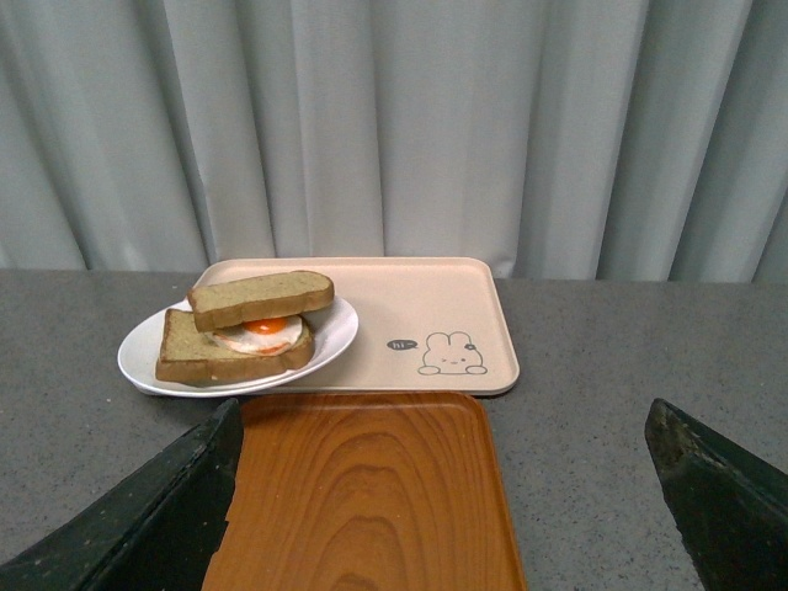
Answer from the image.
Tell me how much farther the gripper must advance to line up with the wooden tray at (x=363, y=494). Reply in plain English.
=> Along the tool axis, the wooden tray at (x=363, y=494) sits beyond the tool tip by 16.8 centimeters.
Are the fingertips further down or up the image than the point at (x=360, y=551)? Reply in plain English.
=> In the image, the fingertips appear further up.
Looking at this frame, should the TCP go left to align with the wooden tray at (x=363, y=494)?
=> Yep.
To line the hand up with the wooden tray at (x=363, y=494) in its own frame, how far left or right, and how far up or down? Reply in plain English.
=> To center the wooden tray at (x=363, y=494) on the tool axis, the gripper moves 3.2 centimeters to the left and 23.8 centimeters down.
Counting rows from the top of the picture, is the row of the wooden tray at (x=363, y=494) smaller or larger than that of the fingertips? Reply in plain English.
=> The row number is larger for the wooden tray at (x=363, y=494).
